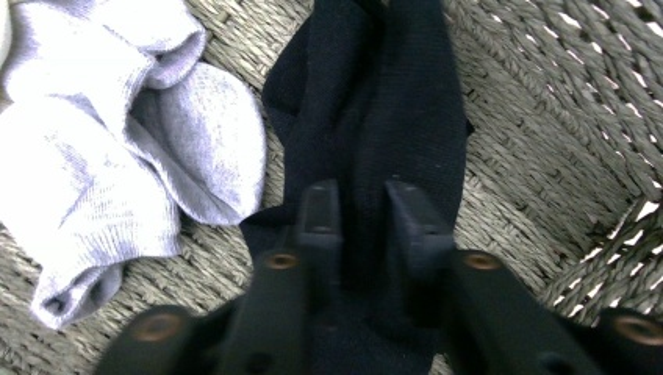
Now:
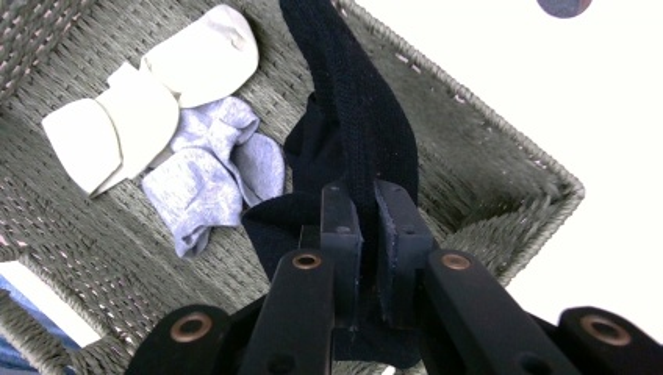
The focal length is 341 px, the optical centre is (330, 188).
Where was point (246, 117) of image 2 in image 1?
[174, 28]
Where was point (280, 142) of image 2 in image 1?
[255, 85]
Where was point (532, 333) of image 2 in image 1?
on the gripper
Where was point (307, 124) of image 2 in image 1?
[315, 47]
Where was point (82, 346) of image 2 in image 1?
out of view
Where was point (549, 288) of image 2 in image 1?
out of view
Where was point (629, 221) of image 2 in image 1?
out of view
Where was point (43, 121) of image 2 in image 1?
out of view
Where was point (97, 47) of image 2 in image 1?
out of view
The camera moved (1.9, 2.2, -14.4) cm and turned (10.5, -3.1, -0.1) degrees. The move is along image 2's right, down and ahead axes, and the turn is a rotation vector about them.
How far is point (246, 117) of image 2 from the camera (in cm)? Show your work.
Match in image 1: (174, 28)
Lens distortion: small
With the camera's turn undone = (174, 28) rotated by (-10.5, 3.1, 0.1) degrees = (205, 101)
Disparity in x = 205 − 246 = -41 px
Pixels from centre = 205 − 330 = -125 px
Depth = (focal length × move right − pixels from centre × move ahead) / disparity = (341 × 1.9 − (-125) × (-14.4)) / (-41) = (647.9 − 1800) / (-41) = -1152.1 / (-41) = 28.1 cm
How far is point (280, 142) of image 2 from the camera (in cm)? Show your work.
Match in image 1: (255, 85)
Lens distortion: small
With the camera's turn undone = (255, 85) rotated by (-10.5, 3.1, 0.1) degrees = (277, 151)
Disparity in y = 151 − 142 = 9 px, too small to triangulate
Depth by eye ≈ 29.5 cm
